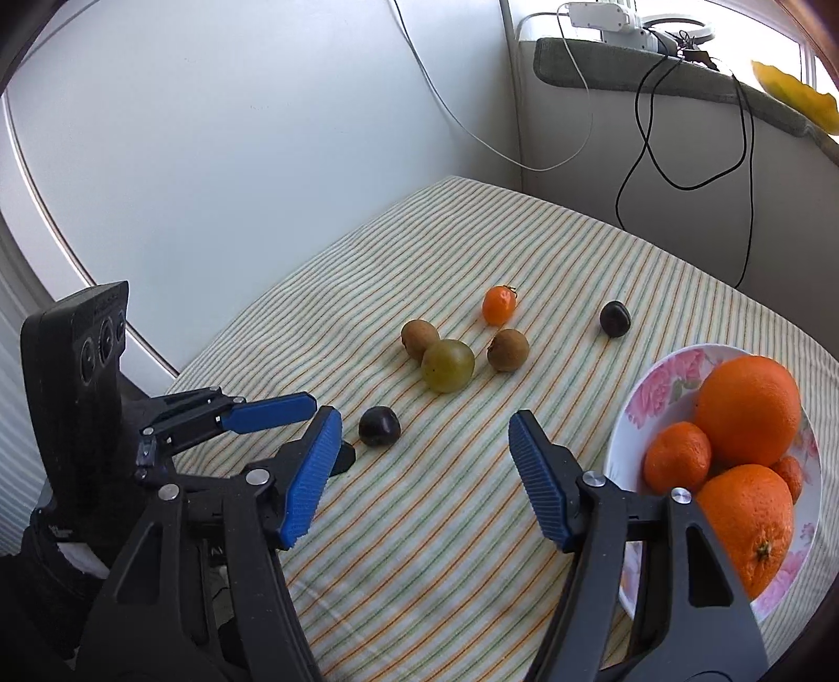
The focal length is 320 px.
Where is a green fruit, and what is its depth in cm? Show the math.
Position in the image: (447, 361)
Edge pixels: (421, 366), (474, 366)
Size in pixels = 474 - 421 = 53 px
Real size ≈ 3.2 cm
Distance = focal length × real size / size in pixels = 320 × 3.2 / 53 = 19.3 cm
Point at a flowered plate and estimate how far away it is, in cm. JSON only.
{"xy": [662, 398], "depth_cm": 13.8}
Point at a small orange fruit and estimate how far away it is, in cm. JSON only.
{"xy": [677, 460], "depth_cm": 10.3}
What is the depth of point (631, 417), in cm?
13.1
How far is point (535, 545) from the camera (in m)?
0.126
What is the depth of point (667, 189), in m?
0.326
